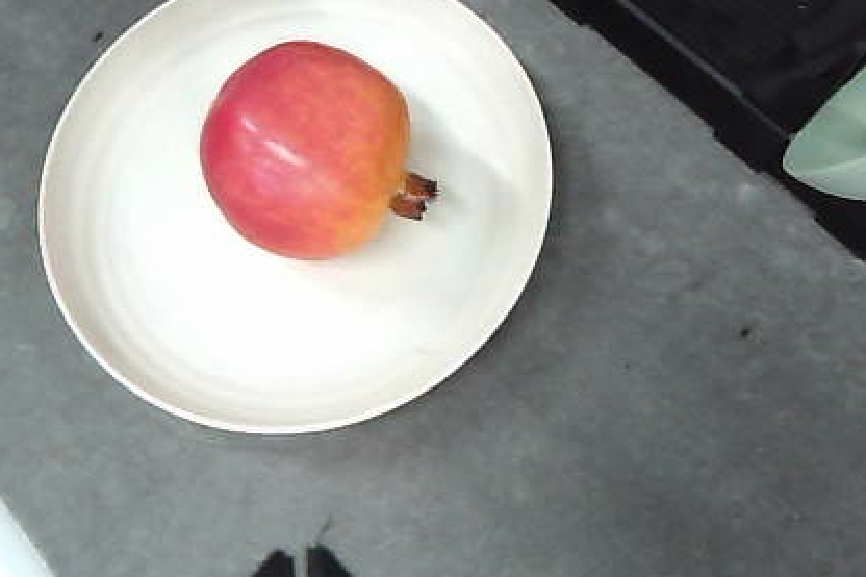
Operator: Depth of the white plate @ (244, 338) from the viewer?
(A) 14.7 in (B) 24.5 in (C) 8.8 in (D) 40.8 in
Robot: A
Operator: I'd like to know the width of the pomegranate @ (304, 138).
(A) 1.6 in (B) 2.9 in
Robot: B
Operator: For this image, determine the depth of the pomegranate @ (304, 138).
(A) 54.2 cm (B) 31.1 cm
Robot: B
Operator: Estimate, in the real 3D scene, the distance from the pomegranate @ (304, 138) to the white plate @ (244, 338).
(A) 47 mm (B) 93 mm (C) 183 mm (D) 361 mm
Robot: B
